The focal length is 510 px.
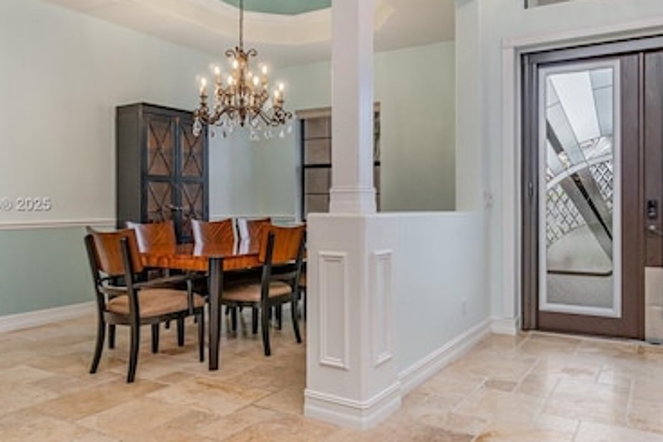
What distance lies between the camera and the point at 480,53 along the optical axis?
3.96 meters

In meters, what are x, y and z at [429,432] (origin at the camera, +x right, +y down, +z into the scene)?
(0.48, 1.00, 2.44)

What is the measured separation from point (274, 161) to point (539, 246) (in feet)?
13.5

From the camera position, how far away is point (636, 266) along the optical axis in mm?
3690

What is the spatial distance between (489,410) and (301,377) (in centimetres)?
120

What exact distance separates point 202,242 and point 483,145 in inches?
102

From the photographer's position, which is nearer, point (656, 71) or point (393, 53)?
point (656, 71)

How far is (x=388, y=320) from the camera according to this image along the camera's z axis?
2.72 metres

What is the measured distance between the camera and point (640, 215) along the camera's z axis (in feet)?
12.0

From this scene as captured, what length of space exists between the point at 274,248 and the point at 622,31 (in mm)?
3048

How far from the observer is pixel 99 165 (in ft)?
18.3

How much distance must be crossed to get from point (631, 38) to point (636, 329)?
2.22 meters

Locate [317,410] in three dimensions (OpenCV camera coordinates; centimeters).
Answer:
(-5, 95, 266)

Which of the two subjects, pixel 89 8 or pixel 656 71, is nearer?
pixel 656 71

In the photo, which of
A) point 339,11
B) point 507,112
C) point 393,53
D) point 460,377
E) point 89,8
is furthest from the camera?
point 393,53

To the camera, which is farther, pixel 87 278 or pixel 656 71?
pixel 87 278

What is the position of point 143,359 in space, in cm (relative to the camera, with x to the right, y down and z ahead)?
(-129, 97, 383)

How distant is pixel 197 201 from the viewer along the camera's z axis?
20.1 ft

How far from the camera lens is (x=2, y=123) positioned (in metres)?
4.88

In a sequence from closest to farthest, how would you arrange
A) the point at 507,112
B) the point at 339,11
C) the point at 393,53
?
the point at 339,11 → the point at 507,112 → the point at 393,53

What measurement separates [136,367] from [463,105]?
2959 millimetres

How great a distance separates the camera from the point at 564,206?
4.01 meters

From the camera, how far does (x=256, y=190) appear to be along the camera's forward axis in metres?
7.34
